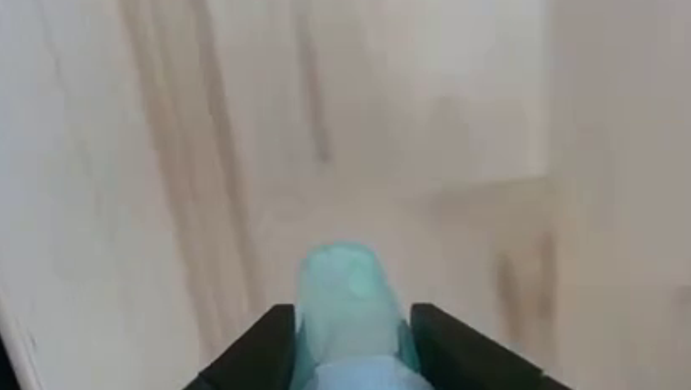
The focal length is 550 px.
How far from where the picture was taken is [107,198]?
0.168 m

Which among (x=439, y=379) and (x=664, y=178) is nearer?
(x=439, y=379)

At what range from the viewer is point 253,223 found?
170mm

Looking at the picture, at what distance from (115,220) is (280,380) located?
0.388 feet

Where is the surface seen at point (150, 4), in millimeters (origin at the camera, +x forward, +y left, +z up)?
(154, 56, 54)

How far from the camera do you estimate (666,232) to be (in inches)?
6.80

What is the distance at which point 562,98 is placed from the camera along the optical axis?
162 millimetres

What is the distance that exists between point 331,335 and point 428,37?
0.100 metres

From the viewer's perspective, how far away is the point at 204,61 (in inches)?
6.23

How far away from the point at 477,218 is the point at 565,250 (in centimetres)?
3.0

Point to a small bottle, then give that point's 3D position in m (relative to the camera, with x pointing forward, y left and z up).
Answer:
[349, 380], at (0.073, -0.001, -0.026)

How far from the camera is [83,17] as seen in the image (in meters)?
0.155

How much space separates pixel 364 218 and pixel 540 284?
61 millimetres

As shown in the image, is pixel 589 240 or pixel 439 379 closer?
pixel 439 379

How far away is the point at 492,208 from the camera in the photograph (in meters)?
0.170

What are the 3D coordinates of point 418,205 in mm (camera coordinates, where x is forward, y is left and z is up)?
(170, -22, -3)

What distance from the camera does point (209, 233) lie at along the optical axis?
17.1cm

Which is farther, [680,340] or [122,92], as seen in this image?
[680,340]
